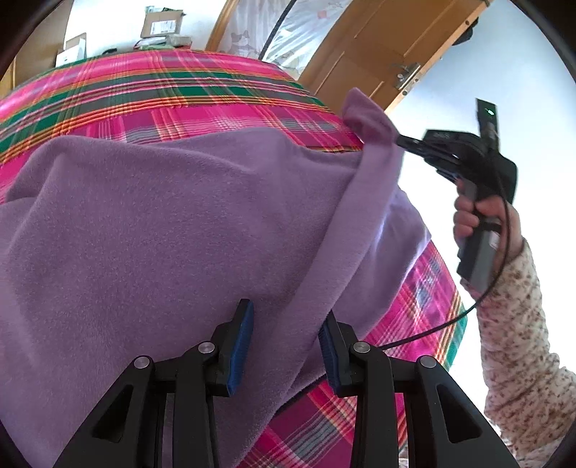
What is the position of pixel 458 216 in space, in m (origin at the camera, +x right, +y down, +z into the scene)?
(0.183, -0.033, 0.183)

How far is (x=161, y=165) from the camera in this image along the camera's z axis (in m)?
0.114

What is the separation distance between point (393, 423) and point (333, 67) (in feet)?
5.497

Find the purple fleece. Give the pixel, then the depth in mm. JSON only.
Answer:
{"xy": [162, 234], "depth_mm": 108}

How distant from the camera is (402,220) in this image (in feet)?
0.891

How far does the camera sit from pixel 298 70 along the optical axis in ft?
4.702

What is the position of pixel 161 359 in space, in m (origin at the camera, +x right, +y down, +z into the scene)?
(-0.063, 0.056, 0.087)

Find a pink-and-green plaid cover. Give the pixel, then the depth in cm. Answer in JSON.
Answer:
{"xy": [162, 90], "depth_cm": 20.4}

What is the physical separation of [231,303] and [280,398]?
0.060 m

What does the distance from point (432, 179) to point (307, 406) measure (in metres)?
1.224

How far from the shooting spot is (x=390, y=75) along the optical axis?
0.741 meters

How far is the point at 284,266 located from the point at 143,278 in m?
0.086

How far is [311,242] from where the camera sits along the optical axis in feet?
0.523

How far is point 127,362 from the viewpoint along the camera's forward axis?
7.7 cm

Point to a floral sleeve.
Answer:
[518, 341]

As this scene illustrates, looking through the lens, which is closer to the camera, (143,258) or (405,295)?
(143,258)

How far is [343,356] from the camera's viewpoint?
0.075 meters

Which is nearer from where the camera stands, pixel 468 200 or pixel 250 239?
pixel 250 239

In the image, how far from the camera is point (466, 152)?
166 mm

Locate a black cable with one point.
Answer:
[451,323]

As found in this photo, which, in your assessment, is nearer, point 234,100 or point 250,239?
point 250,239
